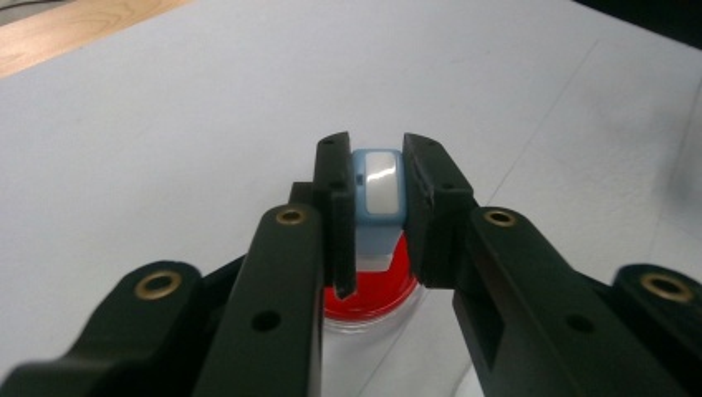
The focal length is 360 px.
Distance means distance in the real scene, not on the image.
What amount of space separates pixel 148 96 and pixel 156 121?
0.024 m

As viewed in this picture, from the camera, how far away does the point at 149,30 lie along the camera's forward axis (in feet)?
0.881

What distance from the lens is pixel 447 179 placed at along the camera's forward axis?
89 mm

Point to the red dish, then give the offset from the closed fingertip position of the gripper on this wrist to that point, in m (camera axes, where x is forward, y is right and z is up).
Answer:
[373, 286], offset (0.059, 0.006, -0.046)

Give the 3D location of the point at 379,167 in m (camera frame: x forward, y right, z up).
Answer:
(0.107, 0.009, 0.009)

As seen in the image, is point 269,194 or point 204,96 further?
point 204,96

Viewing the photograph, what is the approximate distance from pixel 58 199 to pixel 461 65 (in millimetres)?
288

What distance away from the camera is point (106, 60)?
245 millimetres

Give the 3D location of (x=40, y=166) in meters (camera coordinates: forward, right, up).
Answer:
(0.194, -0.170, 0.018)

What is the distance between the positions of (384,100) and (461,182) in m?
0.185

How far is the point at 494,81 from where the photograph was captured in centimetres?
28.8

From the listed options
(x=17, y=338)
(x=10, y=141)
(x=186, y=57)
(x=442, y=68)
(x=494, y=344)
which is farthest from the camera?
(x=442, y=68)

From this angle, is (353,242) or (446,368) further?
(446,368)

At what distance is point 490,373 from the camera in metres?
0.070

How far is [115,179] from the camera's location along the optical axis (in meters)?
0.196

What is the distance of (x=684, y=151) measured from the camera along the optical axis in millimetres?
266

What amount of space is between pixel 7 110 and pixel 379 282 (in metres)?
0.240

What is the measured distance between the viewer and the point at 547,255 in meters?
0.067
